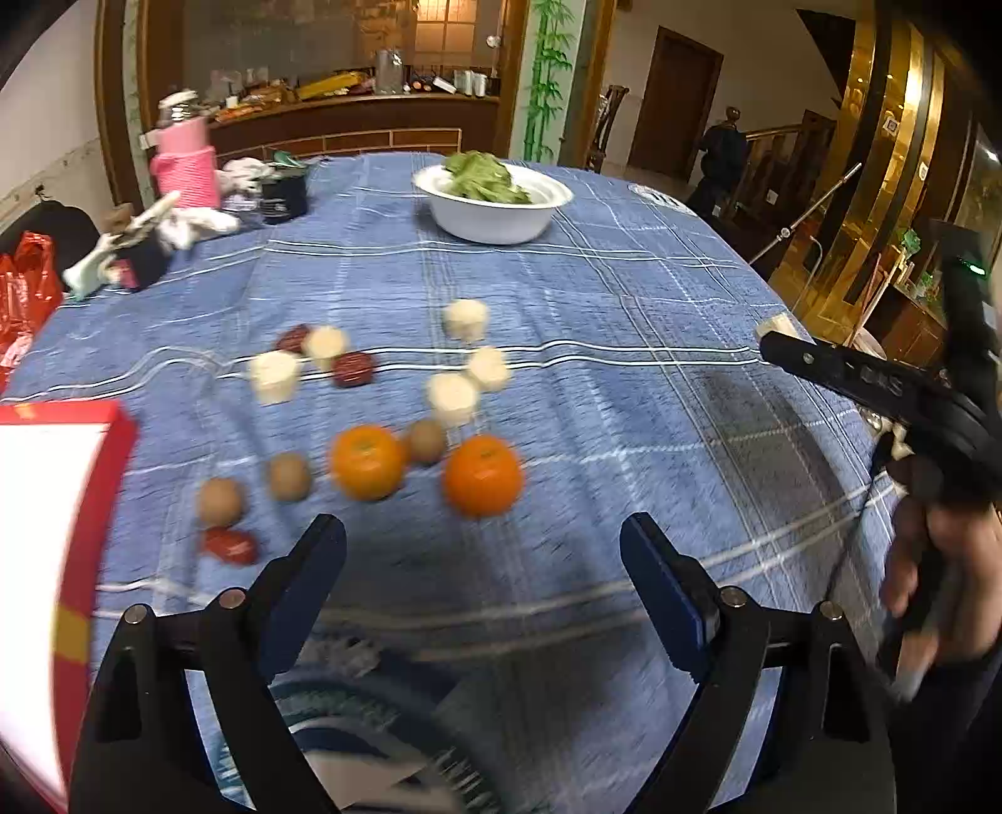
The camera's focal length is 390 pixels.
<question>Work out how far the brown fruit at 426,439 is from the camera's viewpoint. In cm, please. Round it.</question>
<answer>The brown fruit at 426,439 sits about 17 centimeters away.</answer>
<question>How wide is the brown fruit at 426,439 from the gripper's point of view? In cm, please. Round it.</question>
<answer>2 centimeters</answer>
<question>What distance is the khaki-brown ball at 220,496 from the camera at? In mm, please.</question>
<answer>139 millimeters or so.</answer>
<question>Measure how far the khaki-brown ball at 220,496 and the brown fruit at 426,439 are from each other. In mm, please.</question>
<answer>They're about 99 millimeters apart.</answer>
